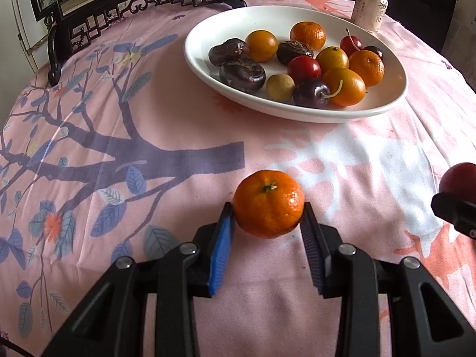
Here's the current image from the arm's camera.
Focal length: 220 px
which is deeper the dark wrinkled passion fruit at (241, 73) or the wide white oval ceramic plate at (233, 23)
wide white oval ceramic plate
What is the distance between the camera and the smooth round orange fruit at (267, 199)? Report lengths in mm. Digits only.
103
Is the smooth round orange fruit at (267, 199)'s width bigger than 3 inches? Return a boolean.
false
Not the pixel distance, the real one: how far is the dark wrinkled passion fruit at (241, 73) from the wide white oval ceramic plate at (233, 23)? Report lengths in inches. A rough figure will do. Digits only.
6
